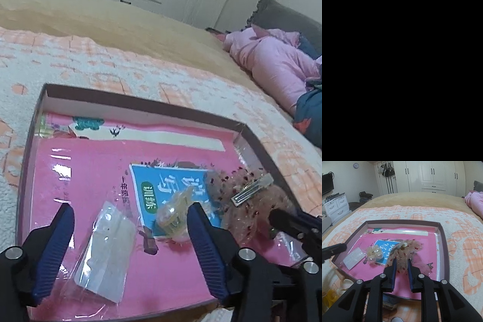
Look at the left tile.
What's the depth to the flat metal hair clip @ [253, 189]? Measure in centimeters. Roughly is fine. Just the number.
23
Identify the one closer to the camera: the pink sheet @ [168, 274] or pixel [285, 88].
pink sheet @ [168, 274]
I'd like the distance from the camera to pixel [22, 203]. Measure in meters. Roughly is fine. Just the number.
0.13
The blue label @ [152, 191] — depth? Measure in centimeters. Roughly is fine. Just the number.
23
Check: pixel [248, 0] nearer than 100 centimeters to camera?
No
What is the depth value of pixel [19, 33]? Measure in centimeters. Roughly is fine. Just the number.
37
